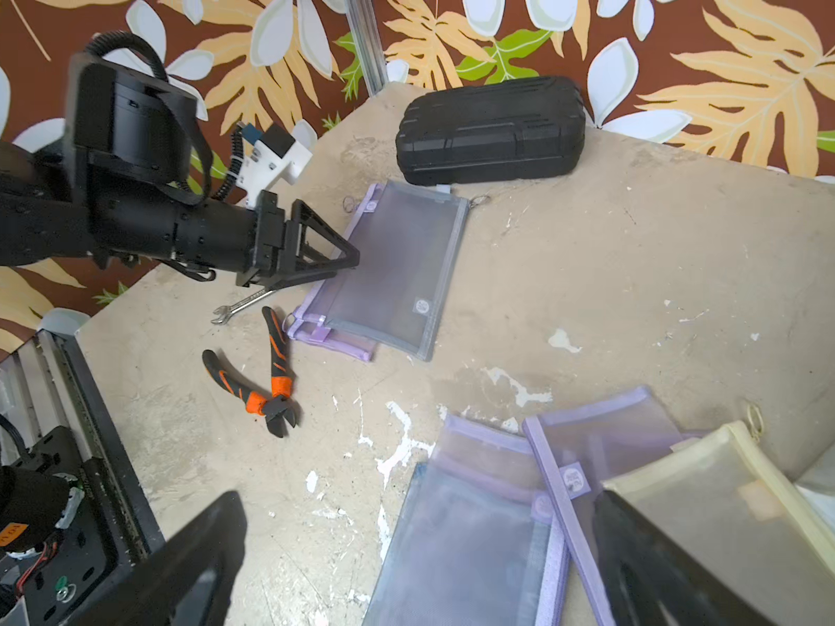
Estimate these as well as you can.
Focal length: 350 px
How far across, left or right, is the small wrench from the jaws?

24.1 centimeters to the left

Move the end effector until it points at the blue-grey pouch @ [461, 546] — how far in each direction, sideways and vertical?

3.1 centimeters to the right, 17.2 centimeters down

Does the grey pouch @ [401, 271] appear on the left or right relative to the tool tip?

Left

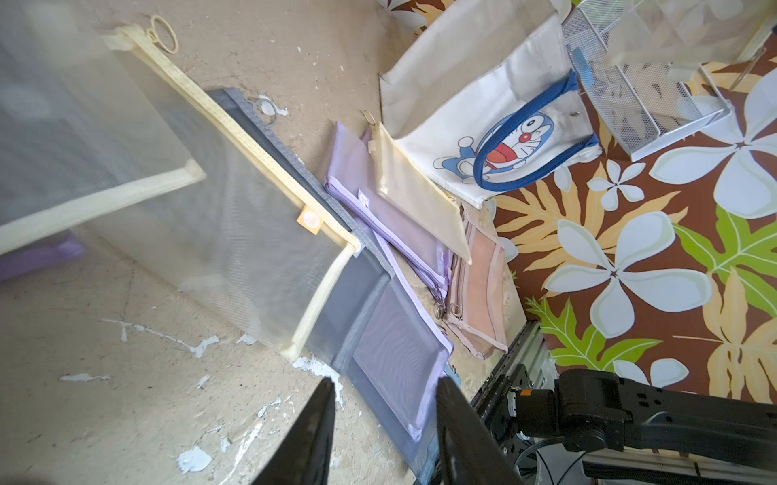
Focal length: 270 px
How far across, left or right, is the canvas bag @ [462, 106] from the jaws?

10.0 centimeters to the right

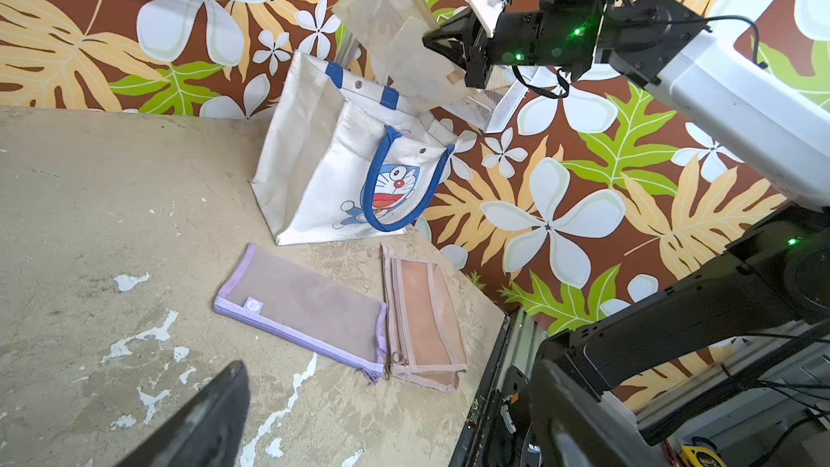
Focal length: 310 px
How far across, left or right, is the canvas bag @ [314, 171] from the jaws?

10.7 centimeters to the left

